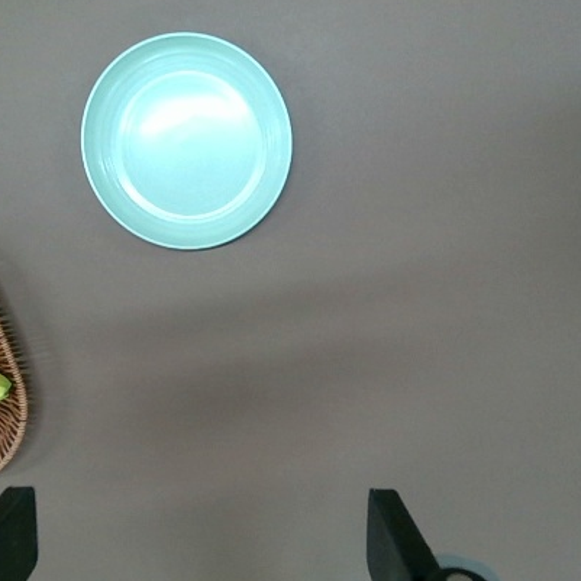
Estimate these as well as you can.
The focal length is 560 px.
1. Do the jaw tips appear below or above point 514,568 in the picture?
above
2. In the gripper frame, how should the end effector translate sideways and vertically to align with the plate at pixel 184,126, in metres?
0.043 left, then 0.185 up
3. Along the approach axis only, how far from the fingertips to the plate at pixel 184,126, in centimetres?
39.4
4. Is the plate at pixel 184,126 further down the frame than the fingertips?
no
